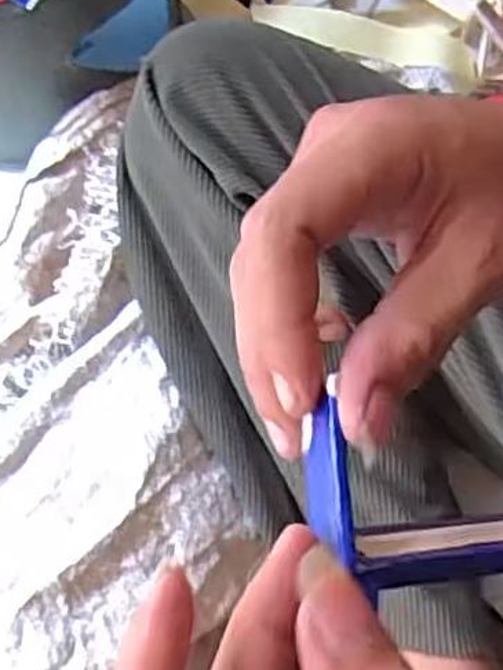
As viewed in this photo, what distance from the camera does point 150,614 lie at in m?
0.196

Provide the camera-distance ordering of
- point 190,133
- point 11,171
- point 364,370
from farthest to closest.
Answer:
1. point 11,171
2. point 190,133
3. point 364,370

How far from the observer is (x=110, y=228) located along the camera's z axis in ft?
1.812

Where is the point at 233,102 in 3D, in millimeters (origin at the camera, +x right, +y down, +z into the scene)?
(-10, -132, 470)

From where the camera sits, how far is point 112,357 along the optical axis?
526mm

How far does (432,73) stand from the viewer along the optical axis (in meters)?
0.643

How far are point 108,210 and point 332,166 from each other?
364mm

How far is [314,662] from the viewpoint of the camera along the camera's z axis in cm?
18.9

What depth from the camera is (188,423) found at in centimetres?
52.4

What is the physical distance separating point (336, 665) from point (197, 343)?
0.356 metres

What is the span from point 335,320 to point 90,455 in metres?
0.262

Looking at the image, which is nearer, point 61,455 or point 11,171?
point 61,455

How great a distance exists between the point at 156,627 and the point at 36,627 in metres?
0.312

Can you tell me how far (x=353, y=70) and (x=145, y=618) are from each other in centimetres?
37.2

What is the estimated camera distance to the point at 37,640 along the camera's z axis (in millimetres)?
479

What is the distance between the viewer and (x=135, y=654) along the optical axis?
0.191 metres

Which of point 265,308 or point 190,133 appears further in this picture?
point 190,133

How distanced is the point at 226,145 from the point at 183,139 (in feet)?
0.081

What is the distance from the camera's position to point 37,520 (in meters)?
0.491

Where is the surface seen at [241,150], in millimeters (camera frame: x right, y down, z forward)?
(-5, -105, 476)

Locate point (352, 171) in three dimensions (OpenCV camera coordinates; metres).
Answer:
(0.026, -0.043, 0.223)

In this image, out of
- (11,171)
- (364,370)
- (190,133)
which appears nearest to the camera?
(364,370)

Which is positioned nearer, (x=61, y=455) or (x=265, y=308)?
(x=265, y=308)
